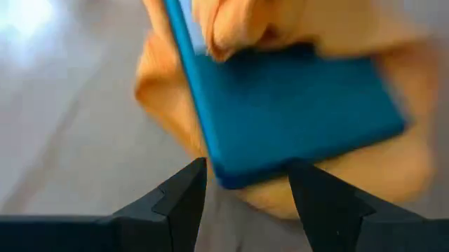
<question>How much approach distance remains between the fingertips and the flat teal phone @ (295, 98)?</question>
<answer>I'd say 23 millimeters.</answer>
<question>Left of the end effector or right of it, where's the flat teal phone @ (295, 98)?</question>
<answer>Confirmed: right.</answer>
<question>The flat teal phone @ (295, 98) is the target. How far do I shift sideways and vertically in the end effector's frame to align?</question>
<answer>Go 27 millimeters to the right and 29 millimeters up.</answer>
